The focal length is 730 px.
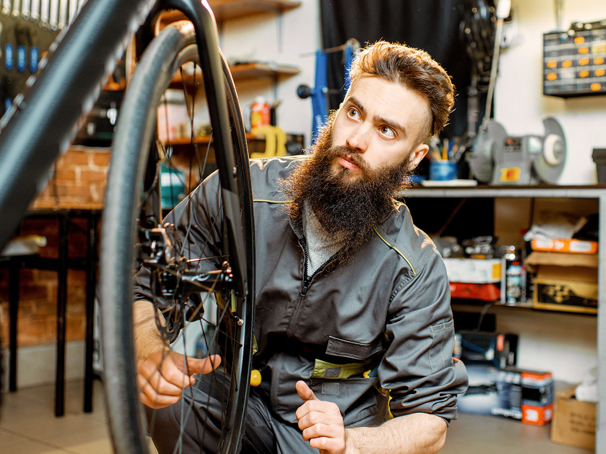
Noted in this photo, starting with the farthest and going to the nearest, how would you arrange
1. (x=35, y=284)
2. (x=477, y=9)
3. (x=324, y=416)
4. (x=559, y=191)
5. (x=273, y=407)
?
1. (x=35, y=284)
2. (x=477, y=9)
3. (x=559, y=191)
4. (x=273, y=407)
5. (x=324, y=416)

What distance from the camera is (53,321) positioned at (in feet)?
12.7

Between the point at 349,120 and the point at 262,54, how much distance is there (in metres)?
2.96

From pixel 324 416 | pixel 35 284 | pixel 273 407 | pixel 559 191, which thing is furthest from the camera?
pixel 35 284

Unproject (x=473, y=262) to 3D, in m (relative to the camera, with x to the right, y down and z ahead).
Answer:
(0.70, 0.15, 2.98)

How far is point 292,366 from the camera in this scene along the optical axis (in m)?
1.47

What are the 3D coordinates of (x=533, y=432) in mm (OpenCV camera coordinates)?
(916, 818, 2847)

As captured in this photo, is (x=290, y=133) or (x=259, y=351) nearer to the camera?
(x=259, y=351)

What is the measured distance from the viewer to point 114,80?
395 cm

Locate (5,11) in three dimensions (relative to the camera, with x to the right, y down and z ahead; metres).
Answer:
(-1.43, -1.04, 3.62)

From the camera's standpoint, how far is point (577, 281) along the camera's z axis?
278 cm

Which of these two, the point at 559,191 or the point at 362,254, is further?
the point at 559,191

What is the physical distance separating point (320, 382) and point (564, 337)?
202cm

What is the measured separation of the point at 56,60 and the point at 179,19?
17.4 inches

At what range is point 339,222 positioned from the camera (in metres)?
1.45

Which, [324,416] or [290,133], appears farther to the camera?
[290,133]

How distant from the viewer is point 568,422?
106 inches

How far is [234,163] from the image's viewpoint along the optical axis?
1212 millimetres

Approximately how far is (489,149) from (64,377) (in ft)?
6.66

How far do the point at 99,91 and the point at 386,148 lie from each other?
851 mm

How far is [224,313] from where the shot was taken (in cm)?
128

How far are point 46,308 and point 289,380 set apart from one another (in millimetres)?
2706

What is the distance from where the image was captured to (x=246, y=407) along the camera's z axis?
4.15 feet
